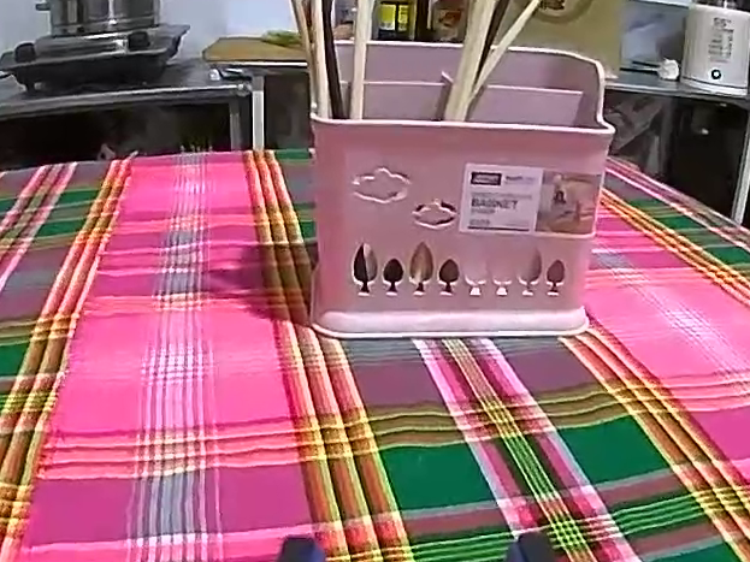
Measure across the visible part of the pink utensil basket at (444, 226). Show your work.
Actual size ≈ 13.9 cm
Edge pixels: (314, 189), (600, 189)
Size in the image = 600 - 314 = 286 px
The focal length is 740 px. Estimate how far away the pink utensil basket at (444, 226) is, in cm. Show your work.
Depth = focal length * actual size / size in the image = 740 * 13.9 / 286 = 36.0 cm
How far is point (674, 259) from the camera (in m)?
0.501
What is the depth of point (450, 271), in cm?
36.9
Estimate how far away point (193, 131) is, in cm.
128.0
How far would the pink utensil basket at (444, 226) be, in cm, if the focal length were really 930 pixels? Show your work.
Depth = focal length * actual size / size in the image = 930 * 13.9 / 286 = 45.2 cm
